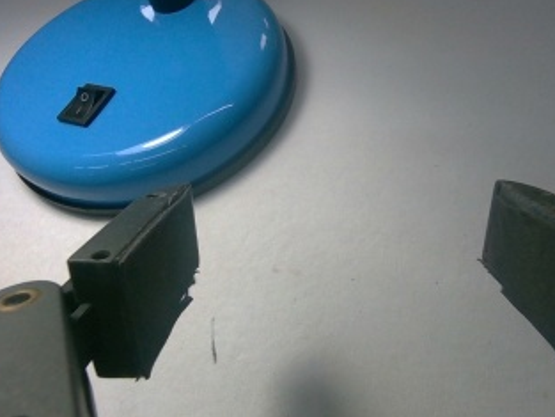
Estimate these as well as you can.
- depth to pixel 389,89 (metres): 0.17
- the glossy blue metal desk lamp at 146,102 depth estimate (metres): 0.16
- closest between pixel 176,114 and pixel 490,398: pixel 490,398
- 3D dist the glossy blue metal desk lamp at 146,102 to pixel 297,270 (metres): 0.09
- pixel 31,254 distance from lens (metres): 0.16
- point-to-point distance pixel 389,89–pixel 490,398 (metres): 0.13
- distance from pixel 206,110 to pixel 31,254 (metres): 0.09
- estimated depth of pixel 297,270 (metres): 0.14
